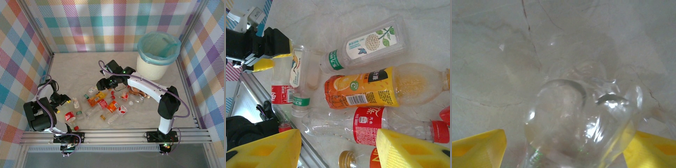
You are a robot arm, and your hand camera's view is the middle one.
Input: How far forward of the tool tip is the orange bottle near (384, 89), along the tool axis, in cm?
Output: 10.2 centimetres
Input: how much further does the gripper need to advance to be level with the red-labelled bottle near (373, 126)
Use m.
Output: 0.091 metres
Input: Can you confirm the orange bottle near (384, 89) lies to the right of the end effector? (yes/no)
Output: yes
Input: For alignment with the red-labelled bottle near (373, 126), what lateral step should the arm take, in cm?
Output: right by 5.4 centimetres
